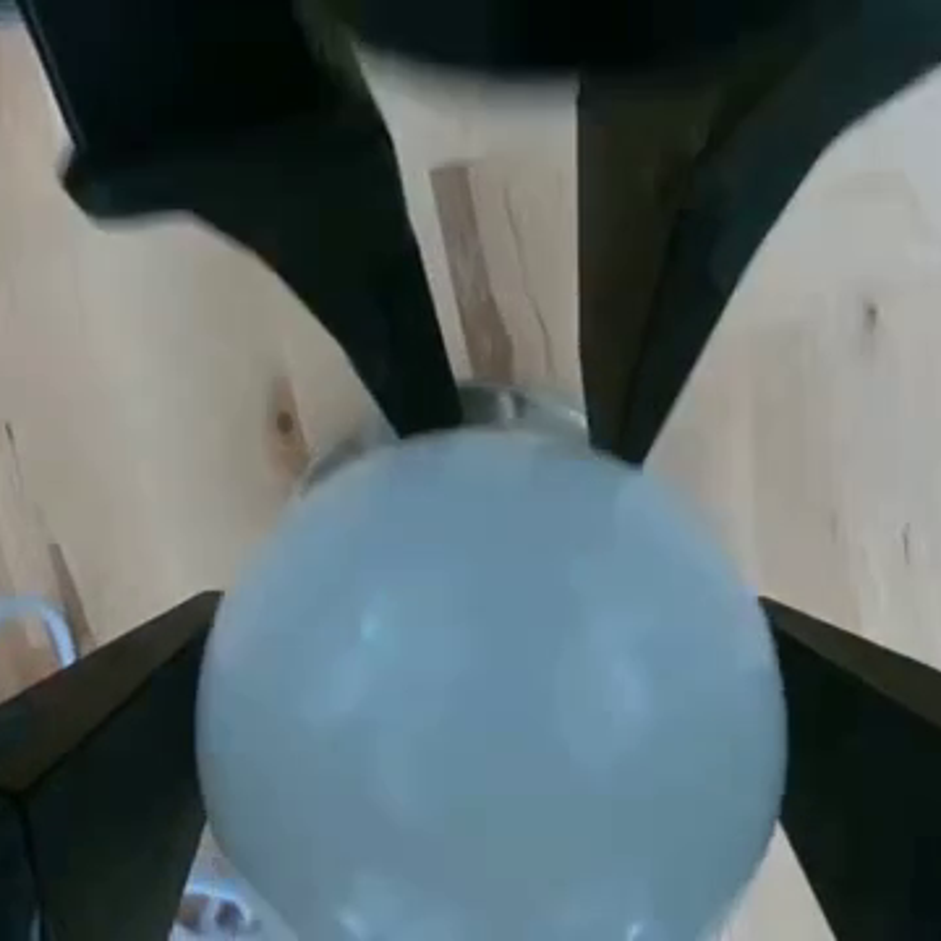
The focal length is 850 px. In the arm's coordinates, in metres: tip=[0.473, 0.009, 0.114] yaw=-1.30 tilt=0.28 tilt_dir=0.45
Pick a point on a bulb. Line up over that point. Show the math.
Bulb: at (492, 709)
Going straight down, the gripper lands at: (493, 620)
Offset right in the picture ≈ -0.002 m
Offset up in the picture ≈ 0.001 m
Picture right, in the arm's axes = (cos(yaw), sin(yaw)) = (cos(-1.30), sin(-1.30)) = (0.267, -0.964)
Picture up, in the arm's axes = (-sin(yaw), cos(yaw)) = (0.964, 0.267)
Move = offset right × picture right + offset up × picture up = -0.002 × (0.267, -0.964) + 0.001 × (0.964, 0.267) = (0.000, 0.002) m
Target = tip + move = (0.473, 0.009) + (0.000, 0.002) = (0.473, 0.011) m
Distance to move = √(0.000² + 0.002²) = 0.002 m
Lined up before moving (within 0.02 m)? 0.002 < 0.02, so yes
